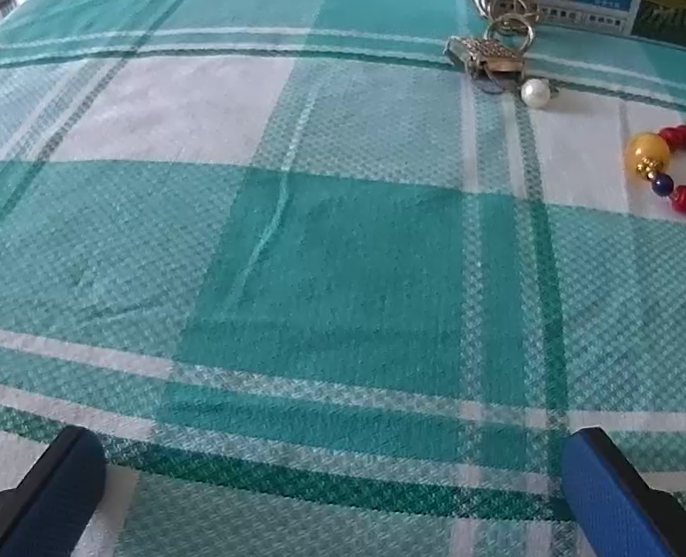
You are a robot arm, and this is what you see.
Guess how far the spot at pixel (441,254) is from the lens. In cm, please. 14.8
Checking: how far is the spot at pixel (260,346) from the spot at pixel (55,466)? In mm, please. 57
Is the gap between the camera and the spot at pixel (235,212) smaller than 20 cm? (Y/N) Y
